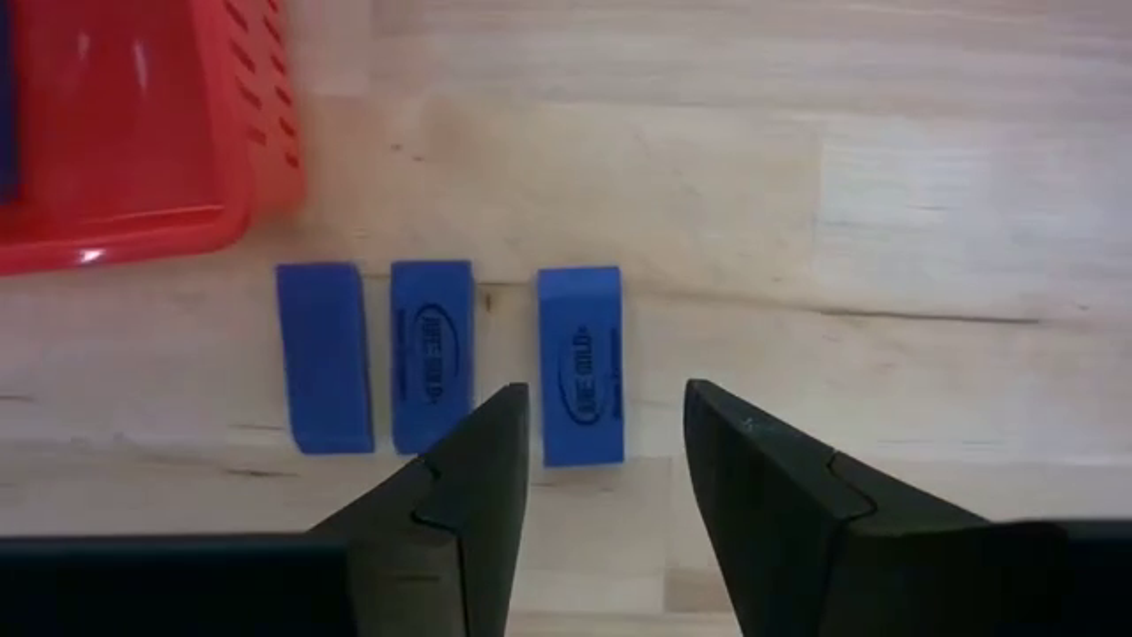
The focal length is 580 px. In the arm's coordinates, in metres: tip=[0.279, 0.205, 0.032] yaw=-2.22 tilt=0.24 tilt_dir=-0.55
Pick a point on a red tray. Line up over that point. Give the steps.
Red tray: at (122, 131)
Where the gripper would land: (607, 369)
Error right in the image: about -0.122 m
Error up in the image: about 0.060 m
Image right, in the arm's axes = (cos(yaw), sin(yaw)) = (cos(-2.22), sin(-2.22)) = (-0.605, -0.797)
Image up, in the arm's axes = (-sin(yaw), cos(yaw)) = (0.797, -0.605)
Move = error right * image right + error up * image up = -0.122 * (-0.605, -0.797) + 0.060 * (0.797, -0.605) = (0.122, 0.061) m
Target = tip + move = (0.279, 0.205) + (0.122, 0.061) = (0.401, 0.266) m
Length of the move = sqrt(0.122^2 + 0.061^2) = 0.136 m
Lined up before the move (within 0.02 m)? 0.136 >= 0.02, so no
